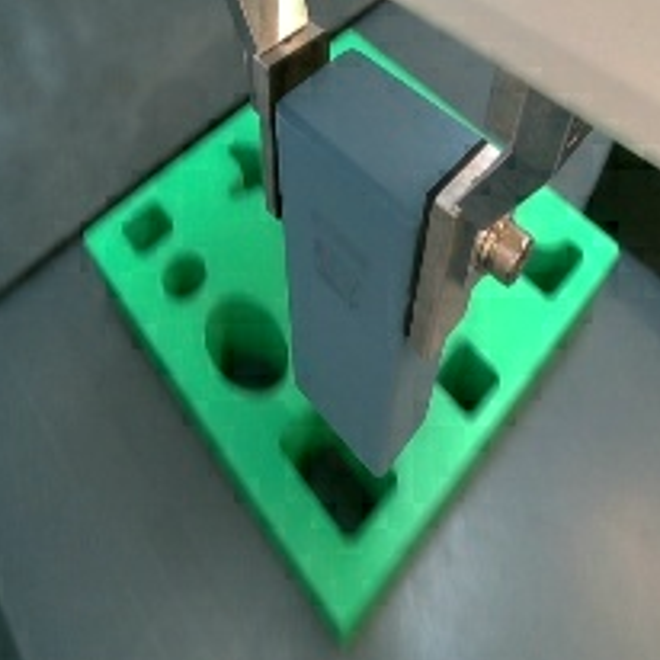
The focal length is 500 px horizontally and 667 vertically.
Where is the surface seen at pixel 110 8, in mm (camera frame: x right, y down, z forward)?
(-158, -174, 364)

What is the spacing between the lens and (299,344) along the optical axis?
187 millimetres

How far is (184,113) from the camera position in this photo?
0.404 m

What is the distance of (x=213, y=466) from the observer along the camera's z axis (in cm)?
29.2

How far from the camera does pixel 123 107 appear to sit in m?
0.378

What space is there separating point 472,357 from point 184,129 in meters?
0.271

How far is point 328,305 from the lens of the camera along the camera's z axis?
0.522ft

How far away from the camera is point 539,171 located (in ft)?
0.324

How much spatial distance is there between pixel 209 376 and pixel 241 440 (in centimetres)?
3.4

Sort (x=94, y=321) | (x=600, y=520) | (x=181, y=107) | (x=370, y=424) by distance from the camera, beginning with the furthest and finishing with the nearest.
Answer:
1. (x=181, y=107)
2. (x=94, y=321)
3. (x=600, y=520)
4. (x=370, y=424)

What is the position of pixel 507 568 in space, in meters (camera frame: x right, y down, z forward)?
(0.095, 0.096, 0.265)

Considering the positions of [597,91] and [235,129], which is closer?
[597,91]

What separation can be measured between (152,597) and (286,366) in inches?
4.66

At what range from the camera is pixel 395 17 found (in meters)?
0.483

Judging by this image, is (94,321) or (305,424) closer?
(305,424)

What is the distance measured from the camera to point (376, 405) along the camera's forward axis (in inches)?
6.59

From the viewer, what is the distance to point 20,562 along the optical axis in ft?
0.884

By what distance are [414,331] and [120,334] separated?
10.01 inches

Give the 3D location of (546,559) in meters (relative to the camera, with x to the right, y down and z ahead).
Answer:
(0.117, 0.093, 0.267)

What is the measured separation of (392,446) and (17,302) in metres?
0.293

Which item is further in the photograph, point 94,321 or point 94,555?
point 94,321

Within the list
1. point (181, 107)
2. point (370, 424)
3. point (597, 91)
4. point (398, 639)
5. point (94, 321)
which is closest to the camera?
point (597, 91)

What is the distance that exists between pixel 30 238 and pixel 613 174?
0.405m
